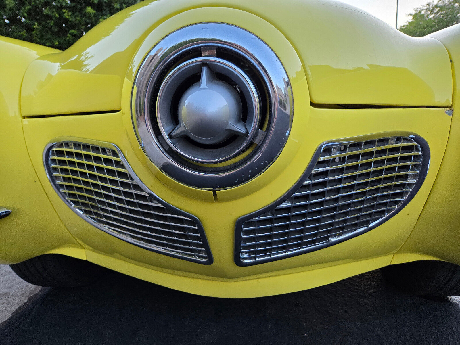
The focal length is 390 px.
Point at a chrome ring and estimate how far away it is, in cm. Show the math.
Pixel: (272, 95)
Edges: (178, 29), (248, 180)
Size in pixels = sqrt((248 - 178)^2 + (180 - 29)^2) = 166 px
True size ≈ 35.2 cm
Depth = focal length * true size / size in pixels = 390 * 35.2 / 166 = 82.7 cm
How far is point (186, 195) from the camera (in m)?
0.900
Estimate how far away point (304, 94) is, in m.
0.829
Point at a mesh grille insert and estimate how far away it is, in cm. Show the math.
Pixel: (337, 198)
Edges: (235, 257), (427, 147)
Size in pixels = sqrt((427 - 235)^2 + (257 - 147)^2) = 221 px
True size ≈ 51.3 cm
Depth = focal length * true size / size in pixels = 390 * 51.3 / 221 = 90.5 cm
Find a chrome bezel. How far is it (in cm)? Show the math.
Pixel: (304, 178)
Edges: (235, 249), (428, 145)
Size in pixels = sqrt((428 - 235)^2 + (249 - 145)^2) = 219 px
True size ≈ 50.3 cm
Depth = focal length * true size / size in pixels = 390 * 50.3 / 219 = 89.6 cm
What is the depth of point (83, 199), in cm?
101.2
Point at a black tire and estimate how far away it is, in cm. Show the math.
Pixel: (58, 271)
Edges: (9, 266), (103, 273)
Size in pixels = sqrt((103 - 9)^2 + (273 - 266)^2) = 94 px
True size ≈ 31.8 cm
Depth = focal length * true size / size in pixels = 390 * 31.8 / 94 = 131.9 cm
